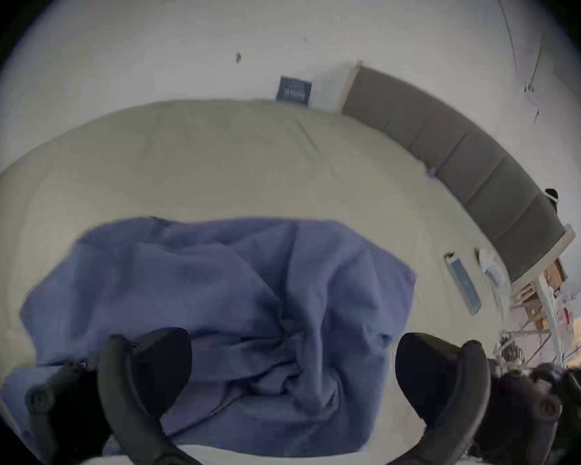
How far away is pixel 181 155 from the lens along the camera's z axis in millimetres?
278

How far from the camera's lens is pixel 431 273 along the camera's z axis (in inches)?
10.41

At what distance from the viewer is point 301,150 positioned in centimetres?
38.7

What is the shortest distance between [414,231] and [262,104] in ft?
2.201

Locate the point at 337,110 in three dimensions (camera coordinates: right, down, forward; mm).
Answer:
(261, -704, 940)

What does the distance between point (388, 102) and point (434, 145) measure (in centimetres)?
29.0

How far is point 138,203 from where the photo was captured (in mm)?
195

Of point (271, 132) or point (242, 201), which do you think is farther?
point (271, 132)

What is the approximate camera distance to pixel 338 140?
496 millimetres

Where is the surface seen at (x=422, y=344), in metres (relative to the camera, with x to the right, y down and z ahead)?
(0.057, 0.047, 0.060)

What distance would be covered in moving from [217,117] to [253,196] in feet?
1.125

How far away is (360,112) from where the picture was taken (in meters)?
0.784

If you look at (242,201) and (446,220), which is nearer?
(242,201)

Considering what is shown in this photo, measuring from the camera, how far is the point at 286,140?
1.320 ft

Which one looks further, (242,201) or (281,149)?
(281,149)

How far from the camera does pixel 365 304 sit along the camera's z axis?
0.124 meters

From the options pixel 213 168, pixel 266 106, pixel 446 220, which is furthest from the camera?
pixel 266 106

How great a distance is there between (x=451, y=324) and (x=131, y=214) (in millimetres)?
482

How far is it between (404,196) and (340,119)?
51.5cm

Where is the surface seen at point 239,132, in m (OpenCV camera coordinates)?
(-0.113, -0.221, 0.381)

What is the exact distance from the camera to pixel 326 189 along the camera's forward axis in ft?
1.035

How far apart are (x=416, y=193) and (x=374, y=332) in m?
0.451

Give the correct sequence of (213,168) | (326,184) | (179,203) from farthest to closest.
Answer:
(326,184) → (213,168) → (179,203)
